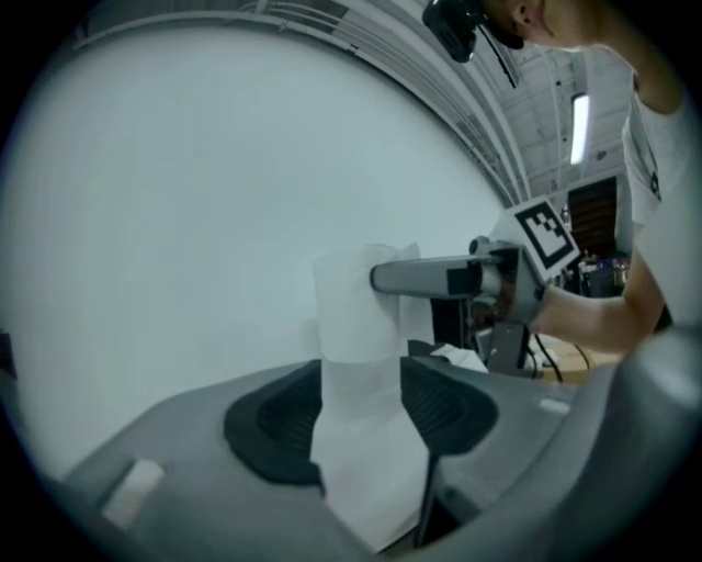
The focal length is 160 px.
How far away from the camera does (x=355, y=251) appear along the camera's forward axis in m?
0.137

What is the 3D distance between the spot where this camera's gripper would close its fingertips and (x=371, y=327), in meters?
0.034

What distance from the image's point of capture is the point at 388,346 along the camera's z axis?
14.7 cm

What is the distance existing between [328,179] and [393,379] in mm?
410

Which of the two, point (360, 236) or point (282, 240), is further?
point (360, 236)

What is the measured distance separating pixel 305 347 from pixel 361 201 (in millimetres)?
292

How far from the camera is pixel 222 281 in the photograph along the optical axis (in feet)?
0.574

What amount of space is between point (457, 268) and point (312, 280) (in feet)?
0.630

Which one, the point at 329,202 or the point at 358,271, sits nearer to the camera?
the point at 358,271

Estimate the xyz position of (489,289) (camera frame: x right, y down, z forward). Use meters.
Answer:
(0.107, 0.007, 0.109)

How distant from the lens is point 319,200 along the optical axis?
27.1cm

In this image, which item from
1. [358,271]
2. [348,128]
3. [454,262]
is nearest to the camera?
[454,262]

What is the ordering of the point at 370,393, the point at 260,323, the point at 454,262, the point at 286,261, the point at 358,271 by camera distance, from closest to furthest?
the point at 454,262 < the point at 358,271 < the point at 260,323 < the point at 286,261 < the point at 370,393

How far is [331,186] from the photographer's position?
0.290m

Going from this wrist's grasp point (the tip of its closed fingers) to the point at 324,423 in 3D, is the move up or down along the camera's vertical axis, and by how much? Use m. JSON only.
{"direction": "down", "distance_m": 0.171}

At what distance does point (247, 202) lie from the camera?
0.203 m

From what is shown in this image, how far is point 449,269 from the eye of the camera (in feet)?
0.368

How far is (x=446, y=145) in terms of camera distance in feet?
2.728

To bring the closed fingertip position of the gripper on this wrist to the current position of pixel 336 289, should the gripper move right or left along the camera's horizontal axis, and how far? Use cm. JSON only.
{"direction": "left", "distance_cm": 2.3}

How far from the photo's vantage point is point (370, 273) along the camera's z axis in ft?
0.458

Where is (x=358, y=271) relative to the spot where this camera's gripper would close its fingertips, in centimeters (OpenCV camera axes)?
(-0.5, -6.1, 2.7)

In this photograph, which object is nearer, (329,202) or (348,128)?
(329,202)

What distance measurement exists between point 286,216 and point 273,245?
5.2cm

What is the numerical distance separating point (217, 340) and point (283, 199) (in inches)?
8.72

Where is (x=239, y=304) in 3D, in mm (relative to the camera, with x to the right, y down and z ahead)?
(-145, 31, 183)

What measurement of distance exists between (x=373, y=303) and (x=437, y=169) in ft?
2.542

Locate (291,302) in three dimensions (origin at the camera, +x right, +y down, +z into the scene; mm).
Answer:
(-88, 31, 221)
